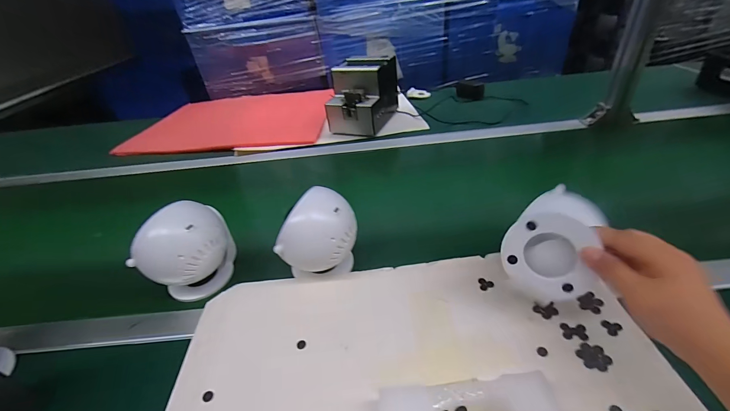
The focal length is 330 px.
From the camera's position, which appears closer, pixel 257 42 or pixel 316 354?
pixel 316 354

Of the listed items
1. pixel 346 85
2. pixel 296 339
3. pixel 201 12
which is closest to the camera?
pixel 296 339

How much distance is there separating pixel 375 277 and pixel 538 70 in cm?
106.8

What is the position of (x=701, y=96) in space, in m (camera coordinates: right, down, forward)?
(0.929, -0.300, 0.907)

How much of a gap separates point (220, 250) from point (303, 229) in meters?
0.138

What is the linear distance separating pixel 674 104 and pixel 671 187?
32.7 centimetres

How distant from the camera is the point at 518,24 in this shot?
3.489ft

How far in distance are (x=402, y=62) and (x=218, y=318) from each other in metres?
0.980

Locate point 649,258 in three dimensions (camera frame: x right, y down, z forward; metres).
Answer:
(0.233, 0.043, 0.269)

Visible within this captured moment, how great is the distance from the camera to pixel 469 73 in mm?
1149

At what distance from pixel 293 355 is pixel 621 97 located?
0.824 m

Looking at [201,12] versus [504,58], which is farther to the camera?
[504,58]

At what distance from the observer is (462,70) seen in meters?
1.138

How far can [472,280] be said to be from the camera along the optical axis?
1.373ft

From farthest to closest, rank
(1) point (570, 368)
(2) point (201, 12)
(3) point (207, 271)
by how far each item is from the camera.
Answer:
(2) point (201, 12) > (3) point (207, 271) > (1) point (570, 368)

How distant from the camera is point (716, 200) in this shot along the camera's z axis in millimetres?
1058

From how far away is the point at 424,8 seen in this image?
1020mm

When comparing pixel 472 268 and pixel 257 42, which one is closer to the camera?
pixel 472 268

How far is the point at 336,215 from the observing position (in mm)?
394

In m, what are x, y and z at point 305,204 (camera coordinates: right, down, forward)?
(-0.070, -0.001, 0.388)

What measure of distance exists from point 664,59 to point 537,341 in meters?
1.426

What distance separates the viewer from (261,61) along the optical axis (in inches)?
42.67

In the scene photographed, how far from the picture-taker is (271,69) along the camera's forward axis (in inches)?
43.26
